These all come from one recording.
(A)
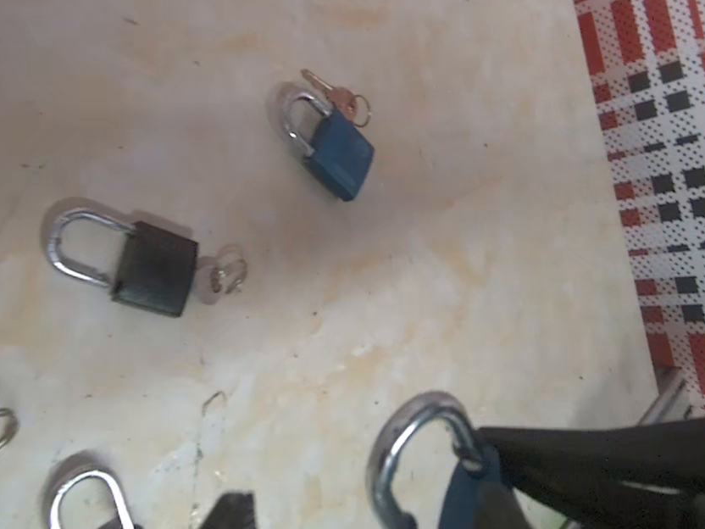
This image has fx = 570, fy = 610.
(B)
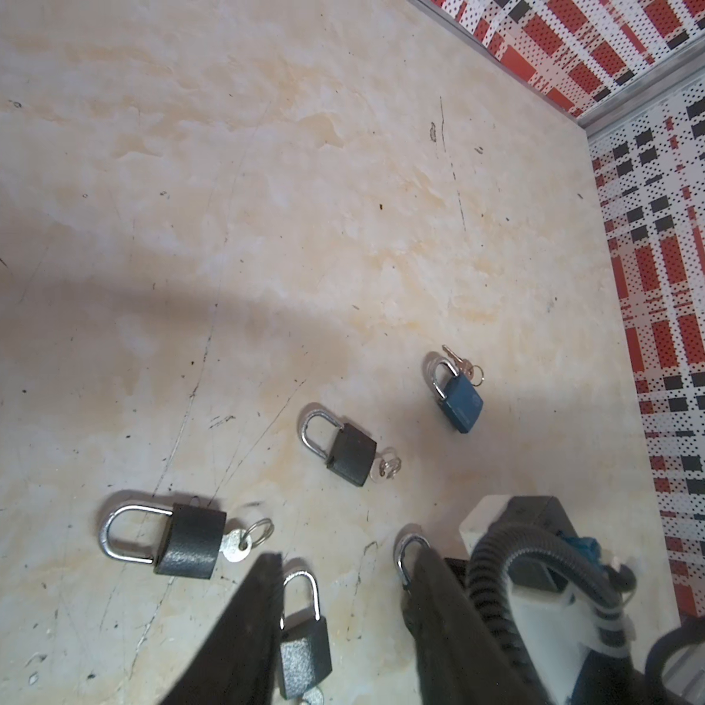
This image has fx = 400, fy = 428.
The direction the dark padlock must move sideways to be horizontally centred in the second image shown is right.
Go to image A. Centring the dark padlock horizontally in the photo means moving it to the right.
